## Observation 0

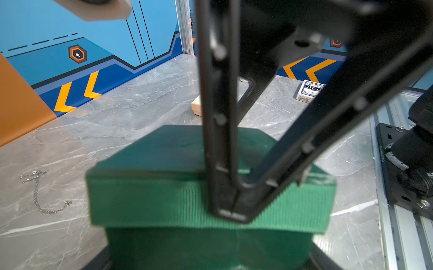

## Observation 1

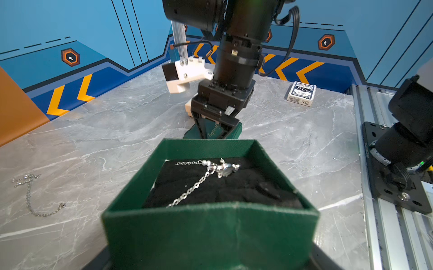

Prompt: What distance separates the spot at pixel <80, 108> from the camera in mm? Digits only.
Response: 457

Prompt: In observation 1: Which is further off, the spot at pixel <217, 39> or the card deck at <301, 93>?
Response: card deck at <301, 93>

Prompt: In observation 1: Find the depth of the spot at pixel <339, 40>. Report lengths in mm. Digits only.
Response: 472

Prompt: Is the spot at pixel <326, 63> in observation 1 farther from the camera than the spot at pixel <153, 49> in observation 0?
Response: no

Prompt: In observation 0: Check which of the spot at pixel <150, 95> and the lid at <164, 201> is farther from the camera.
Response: spot at pixel <150, 95>

